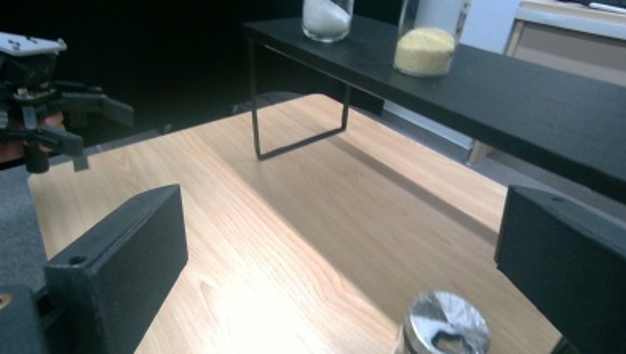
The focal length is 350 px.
How far away does the spot at pixel (331,13) sit from the point where this was shot?
=> About 41.6 cm.
Do you see a jar anywhere? True or false?
=> true
